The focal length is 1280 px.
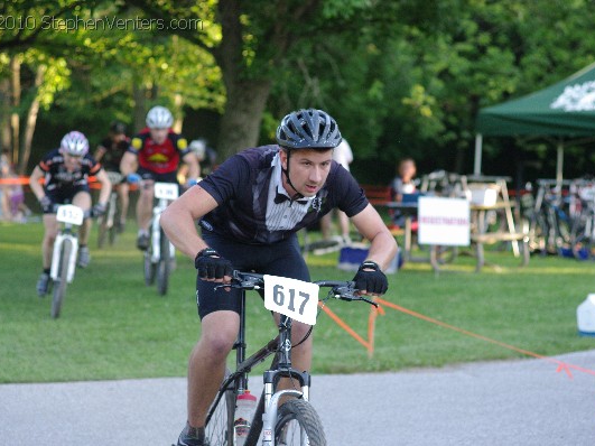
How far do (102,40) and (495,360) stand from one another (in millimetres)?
12437

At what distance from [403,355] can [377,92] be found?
1065 inches

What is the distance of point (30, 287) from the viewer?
1474 centimetres

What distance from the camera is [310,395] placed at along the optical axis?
8437 millimetres

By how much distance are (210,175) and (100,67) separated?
655 inches

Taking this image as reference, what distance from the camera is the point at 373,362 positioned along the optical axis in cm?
986

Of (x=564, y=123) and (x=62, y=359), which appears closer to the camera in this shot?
(x=62, y=359)

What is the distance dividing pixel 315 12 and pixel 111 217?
504 cm

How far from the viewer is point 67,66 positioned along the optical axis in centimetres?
3445

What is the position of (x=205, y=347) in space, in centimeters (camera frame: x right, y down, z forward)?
(-39, 53, 548)

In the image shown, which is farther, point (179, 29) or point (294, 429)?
point (179, 29)

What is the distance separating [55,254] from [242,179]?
23.8 feet

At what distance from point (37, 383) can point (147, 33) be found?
12641 mm

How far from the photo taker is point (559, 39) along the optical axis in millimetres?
38545

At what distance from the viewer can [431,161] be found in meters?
43.1

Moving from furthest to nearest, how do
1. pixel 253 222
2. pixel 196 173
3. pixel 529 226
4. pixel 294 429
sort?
pixel 529 226 > pixel 196 173 > pixel 253 222 > pixel 294 429

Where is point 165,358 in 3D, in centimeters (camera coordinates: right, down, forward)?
(-103, 105, 998)

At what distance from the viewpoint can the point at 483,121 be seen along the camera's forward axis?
2137cm

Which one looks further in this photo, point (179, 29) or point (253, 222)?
point (179, 29)

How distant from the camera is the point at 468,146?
42.1m

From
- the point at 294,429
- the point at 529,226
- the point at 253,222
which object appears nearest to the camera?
the point at 294,429

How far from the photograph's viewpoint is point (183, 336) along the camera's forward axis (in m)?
11.2

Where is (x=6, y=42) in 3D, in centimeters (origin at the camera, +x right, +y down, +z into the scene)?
(-446, -277, 1963)
